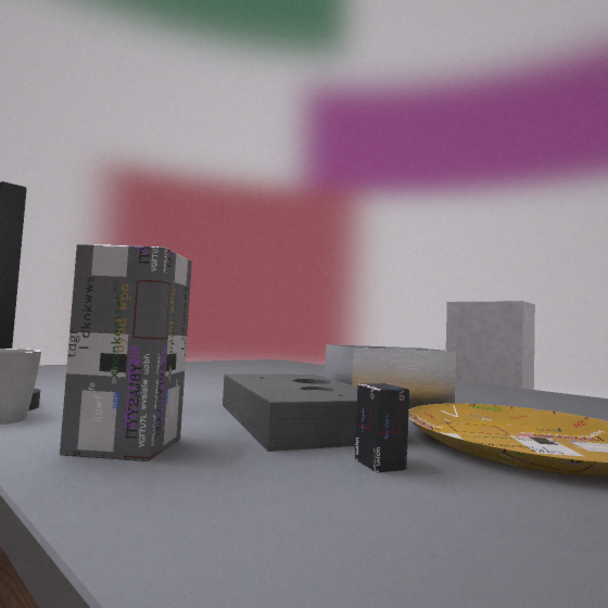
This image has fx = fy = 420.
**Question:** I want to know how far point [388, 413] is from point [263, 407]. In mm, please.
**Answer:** 119

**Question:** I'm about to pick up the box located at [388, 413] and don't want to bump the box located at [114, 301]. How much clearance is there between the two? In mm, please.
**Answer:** 159

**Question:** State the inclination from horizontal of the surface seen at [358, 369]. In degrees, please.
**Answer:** 90

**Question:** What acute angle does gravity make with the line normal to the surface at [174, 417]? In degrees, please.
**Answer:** 90

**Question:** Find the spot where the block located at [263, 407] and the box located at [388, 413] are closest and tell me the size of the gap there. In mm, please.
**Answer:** 38

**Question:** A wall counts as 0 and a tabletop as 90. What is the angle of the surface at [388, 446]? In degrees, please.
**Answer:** 0

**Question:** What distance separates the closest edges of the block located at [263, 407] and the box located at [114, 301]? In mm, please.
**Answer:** 68

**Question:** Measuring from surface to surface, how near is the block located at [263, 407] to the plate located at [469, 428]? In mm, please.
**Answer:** 15

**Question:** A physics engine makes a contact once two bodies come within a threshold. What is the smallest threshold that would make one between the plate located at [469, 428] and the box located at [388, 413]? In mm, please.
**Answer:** 53

